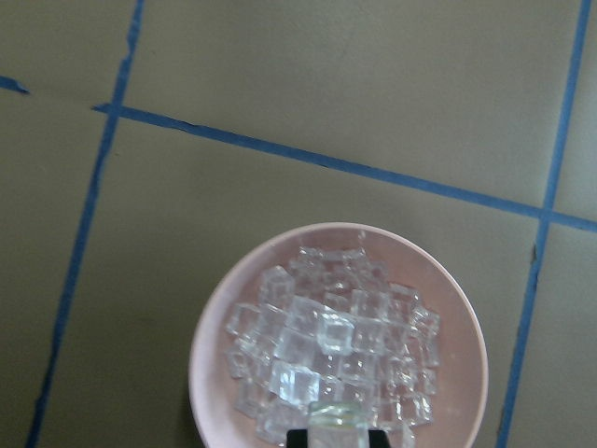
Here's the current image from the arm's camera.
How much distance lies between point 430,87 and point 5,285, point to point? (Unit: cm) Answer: 41.7
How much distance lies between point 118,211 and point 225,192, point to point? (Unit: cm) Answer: 9.4
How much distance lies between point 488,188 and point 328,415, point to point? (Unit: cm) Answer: 31.4
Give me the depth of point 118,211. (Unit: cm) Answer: 37.8
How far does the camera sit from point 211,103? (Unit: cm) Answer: 38.7
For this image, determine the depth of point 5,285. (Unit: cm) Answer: 36.9
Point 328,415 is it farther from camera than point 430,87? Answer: No
